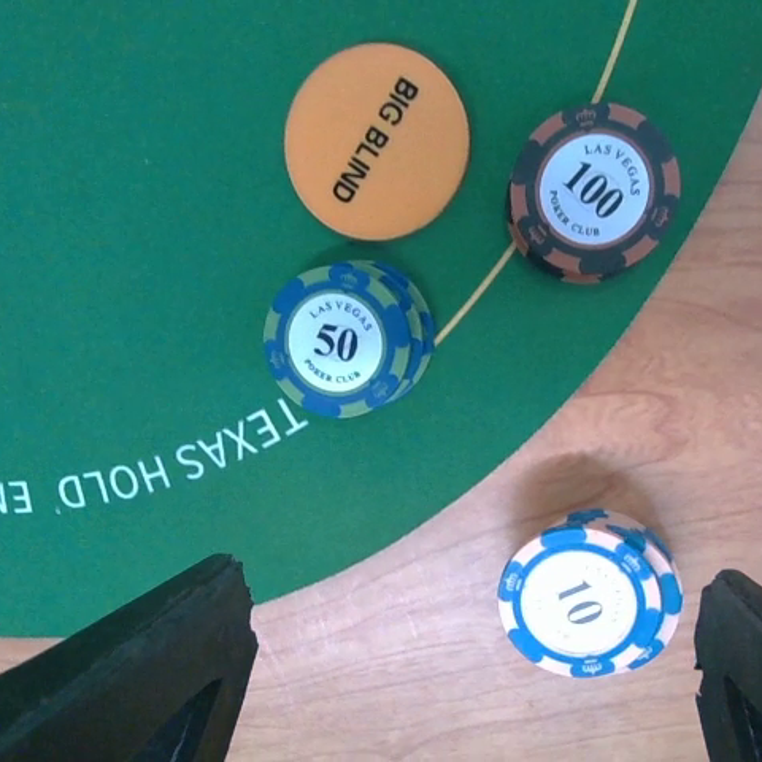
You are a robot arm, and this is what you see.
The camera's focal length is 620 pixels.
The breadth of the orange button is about 4.9 centimeters.
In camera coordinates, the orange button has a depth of 16.0 centimeters.
